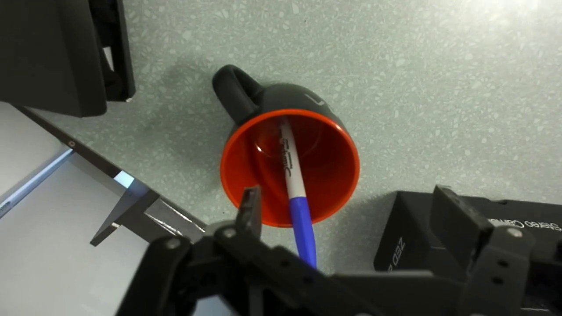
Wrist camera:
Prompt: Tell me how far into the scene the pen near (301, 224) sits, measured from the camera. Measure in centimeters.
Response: 21.2

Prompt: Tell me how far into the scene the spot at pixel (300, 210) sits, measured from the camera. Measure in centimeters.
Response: 21.6

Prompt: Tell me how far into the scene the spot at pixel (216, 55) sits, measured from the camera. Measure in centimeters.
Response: 25.3

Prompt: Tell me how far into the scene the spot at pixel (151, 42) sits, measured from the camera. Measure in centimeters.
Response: 24.8

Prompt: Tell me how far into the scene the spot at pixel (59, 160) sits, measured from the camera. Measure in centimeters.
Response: 75.3

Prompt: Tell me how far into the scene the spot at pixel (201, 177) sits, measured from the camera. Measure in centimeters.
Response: 30.7

